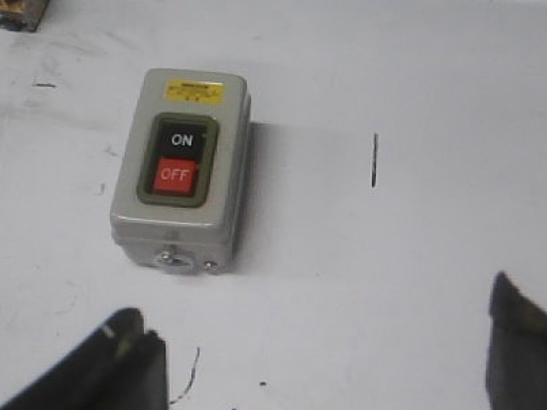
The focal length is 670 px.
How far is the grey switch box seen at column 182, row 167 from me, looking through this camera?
32.5cm.
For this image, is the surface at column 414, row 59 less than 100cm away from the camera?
Yes.
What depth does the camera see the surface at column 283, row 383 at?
That's 32.8cm.
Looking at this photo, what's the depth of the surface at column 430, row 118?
40.4cm.
